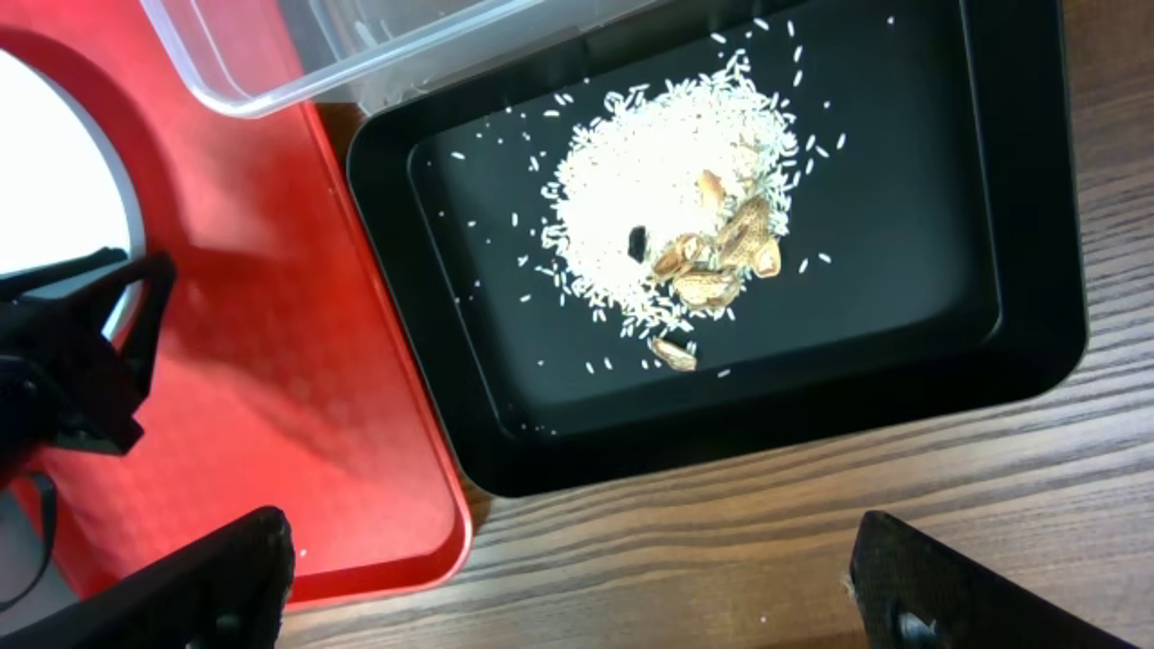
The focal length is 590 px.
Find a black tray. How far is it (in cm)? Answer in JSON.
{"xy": [931, 327], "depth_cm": 26.7}
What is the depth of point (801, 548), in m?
0.31
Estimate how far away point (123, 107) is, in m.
0.30
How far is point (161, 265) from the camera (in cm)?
29.8
